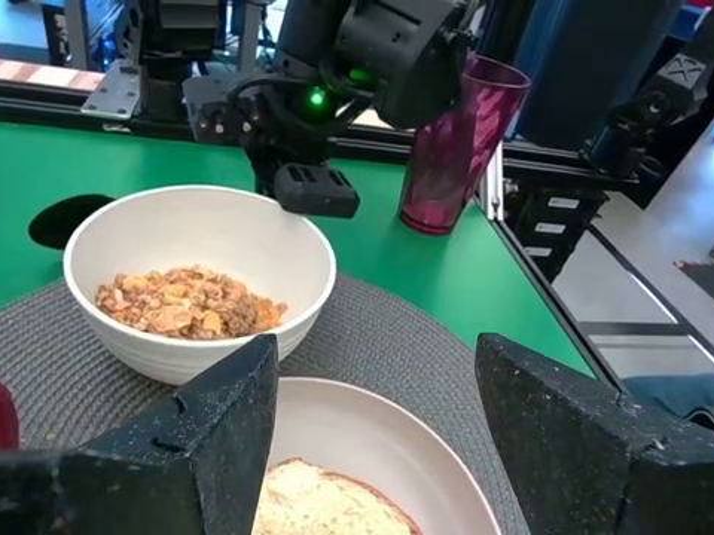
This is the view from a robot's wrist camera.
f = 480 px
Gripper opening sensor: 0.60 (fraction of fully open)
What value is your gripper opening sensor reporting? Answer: 0.60 of fully open
Given 0.8 meters, is the surface at column 661, row 360 nearer the camera than that? Reply YES or NO. Answer: NO.
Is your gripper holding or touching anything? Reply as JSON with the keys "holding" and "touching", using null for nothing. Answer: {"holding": null, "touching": null}
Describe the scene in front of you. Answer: I'm looking over a green tabletop with a round grey woven placemat, where dishes of food are set out. Another black robot arm with a glowing green light reaches in from the far side of the table. Storage drawers and other equipment are visible in the background.
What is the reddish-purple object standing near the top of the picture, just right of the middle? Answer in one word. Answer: Cup
Checking: how far is the bread @ column 323, row 503 from my camera right now? I need it in m. No need to be exact. Answer in a sentence. Answer: It's 0.23 meters away.
